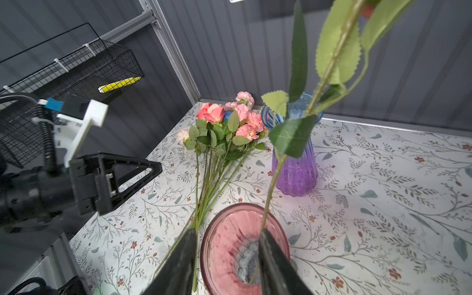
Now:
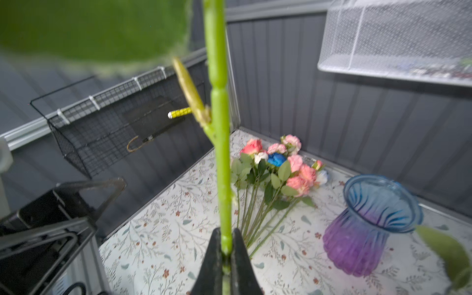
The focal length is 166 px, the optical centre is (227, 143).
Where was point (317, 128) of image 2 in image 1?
[264, 77]
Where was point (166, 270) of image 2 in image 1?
[134, 242]
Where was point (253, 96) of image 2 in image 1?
[201, 62]
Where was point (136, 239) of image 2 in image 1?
[104, 224]
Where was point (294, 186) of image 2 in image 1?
[243, 134]
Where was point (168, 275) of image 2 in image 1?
[135, 245]
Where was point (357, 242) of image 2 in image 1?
[286, 160]
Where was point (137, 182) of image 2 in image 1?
hidden
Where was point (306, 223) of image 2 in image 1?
[260, 166]
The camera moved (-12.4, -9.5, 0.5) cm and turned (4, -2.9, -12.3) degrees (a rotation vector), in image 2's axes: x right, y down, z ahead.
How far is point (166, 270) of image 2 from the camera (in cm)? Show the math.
Same point in image 1: (134, 242)
Lens distortion: small, but non-square pixels can throw off triangulation
Estimated depth ≈ 45.9 cm
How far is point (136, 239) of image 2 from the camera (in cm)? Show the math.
Same point in image 1: (104, 224)
Lens distortion: small, but non-square pixels can throw off triangulation
Estimated depth ≈ 53.9 cm
